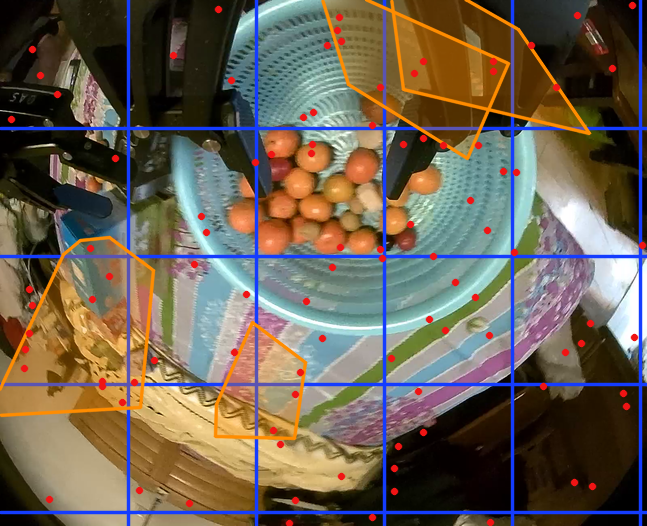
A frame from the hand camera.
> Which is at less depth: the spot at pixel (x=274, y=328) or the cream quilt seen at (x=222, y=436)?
The spot at pixel (x=274, y=328).
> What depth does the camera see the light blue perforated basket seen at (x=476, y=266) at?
~21.0 cm.
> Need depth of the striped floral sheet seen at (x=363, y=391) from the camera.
~48.2 cm.
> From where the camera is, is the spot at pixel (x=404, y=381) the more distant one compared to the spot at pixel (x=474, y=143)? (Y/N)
Y.
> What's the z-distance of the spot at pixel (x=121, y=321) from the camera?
~55.1 cm.
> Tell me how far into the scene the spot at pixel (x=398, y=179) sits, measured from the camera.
~9.8 cm.
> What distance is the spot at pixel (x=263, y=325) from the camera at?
~45.1 cm.
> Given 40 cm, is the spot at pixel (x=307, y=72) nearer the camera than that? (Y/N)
Y.
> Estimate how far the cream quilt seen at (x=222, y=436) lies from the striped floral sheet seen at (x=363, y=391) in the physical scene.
~65.3 cm.
